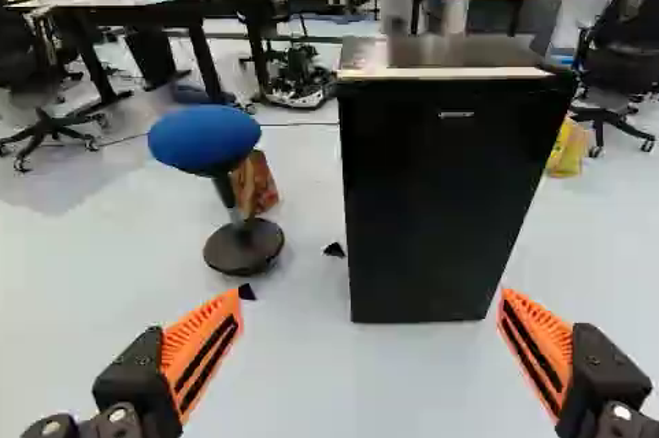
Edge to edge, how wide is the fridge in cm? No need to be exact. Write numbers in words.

forty-five centimetres

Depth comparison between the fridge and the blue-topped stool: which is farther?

the blue-topped stool

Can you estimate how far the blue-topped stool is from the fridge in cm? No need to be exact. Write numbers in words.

sixty-eight centimetres

